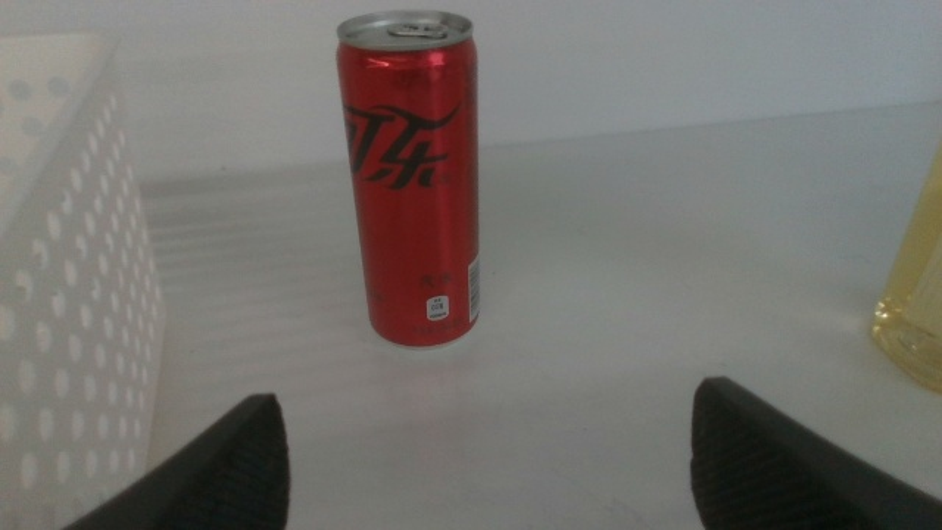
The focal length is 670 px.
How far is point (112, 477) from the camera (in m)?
0.225
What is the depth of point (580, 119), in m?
0.535
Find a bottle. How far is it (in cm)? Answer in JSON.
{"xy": [907, 318], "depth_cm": 31.6}
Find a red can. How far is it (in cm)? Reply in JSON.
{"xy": [406, 56], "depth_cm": 24.3}
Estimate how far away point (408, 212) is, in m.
0.278
